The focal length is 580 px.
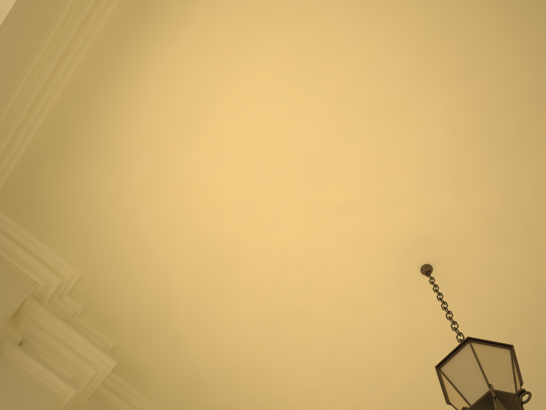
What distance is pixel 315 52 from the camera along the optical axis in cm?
476

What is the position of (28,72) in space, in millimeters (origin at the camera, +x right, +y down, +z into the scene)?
(-1914, -1018, 4725)

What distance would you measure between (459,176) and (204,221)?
2.19 metres

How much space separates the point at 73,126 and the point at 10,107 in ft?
1.63

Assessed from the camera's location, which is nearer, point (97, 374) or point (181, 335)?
point (97, 374)

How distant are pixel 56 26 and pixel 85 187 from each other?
1302 millimetres

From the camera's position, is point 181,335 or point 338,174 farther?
point 181,335

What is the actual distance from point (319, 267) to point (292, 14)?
206 centimetres

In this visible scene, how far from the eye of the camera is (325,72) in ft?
15.7

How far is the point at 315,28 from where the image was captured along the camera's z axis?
15.5 feet

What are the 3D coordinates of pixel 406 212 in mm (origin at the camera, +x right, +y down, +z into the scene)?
(1131, 69, 4950)

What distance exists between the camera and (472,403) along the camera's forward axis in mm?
2830

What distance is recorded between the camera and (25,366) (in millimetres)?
4513

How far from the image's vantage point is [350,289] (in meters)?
5.14

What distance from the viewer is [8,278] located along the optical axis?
489 cm

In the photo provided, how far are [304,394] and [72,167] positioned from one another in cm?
298

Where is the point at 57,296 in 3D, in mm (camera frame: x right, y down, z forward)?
(-2009, 846, 5312)

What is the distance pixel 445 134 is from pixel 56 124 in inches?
128

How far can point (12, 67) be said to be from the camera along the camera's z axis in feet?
14.6

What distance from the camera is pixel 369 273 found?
5092 mm

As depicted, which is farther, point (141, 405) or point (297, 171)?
point (141, 405)
